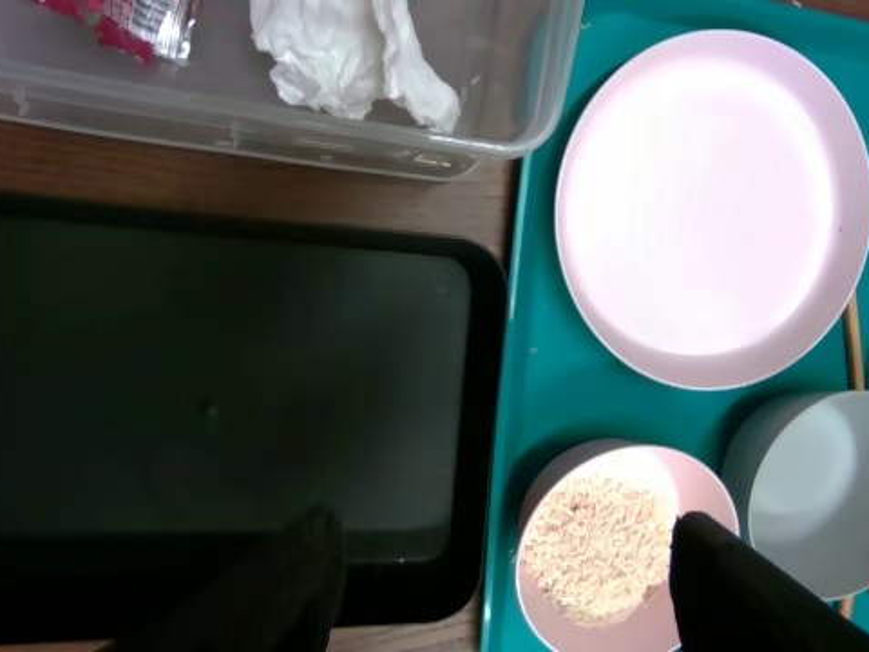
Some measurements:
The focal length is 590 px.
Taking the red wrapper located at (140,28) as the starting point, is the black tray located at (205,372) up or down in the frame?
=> down
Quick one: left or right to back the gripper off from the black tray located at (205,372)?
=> right
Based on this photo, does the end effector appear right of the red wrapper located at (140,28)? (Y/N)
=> Y
